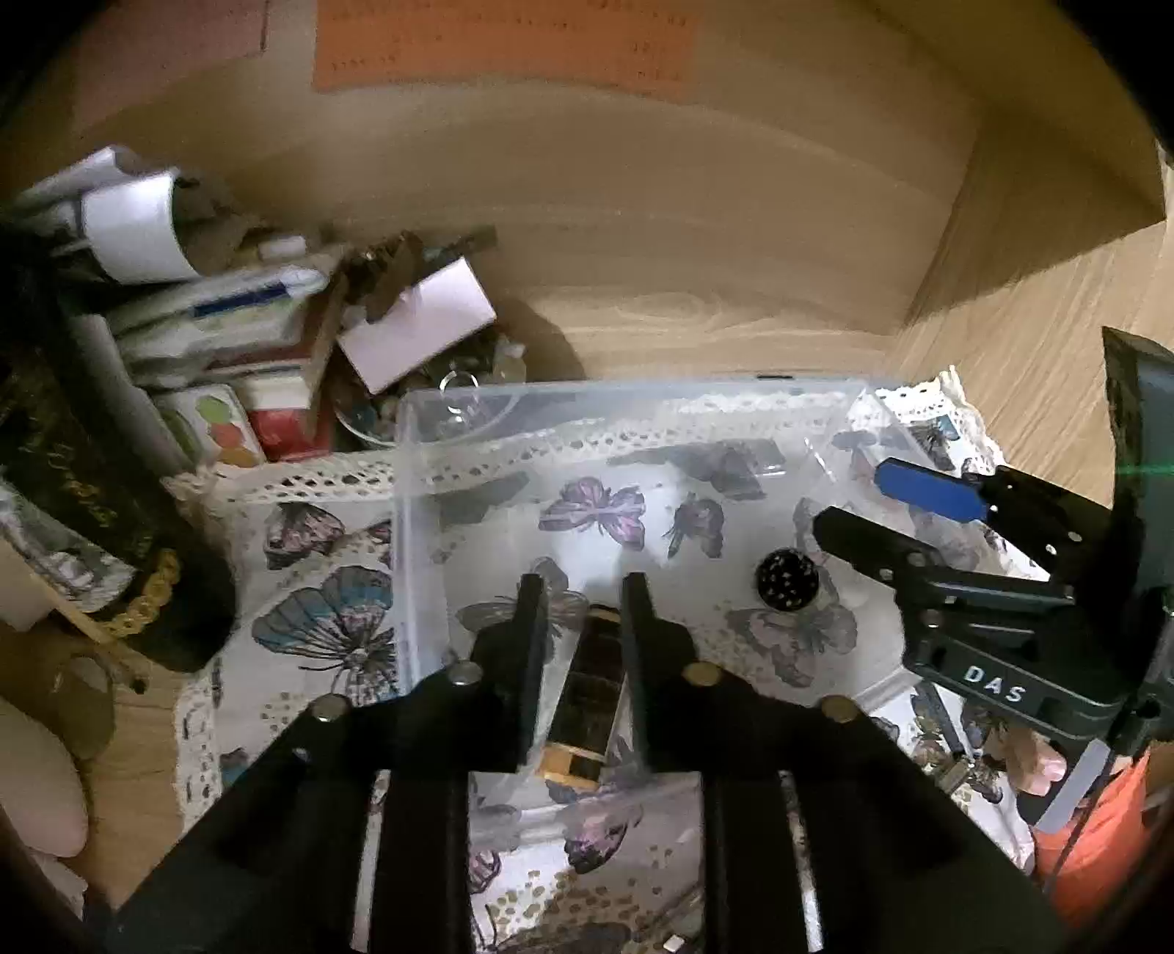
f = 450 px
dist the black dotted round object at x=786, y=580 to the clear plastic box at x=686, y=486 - 8.1 centimeters
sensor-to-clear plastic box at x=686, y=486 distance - 25.8 centimeters
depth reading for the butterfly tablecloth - 14.7 centimeters
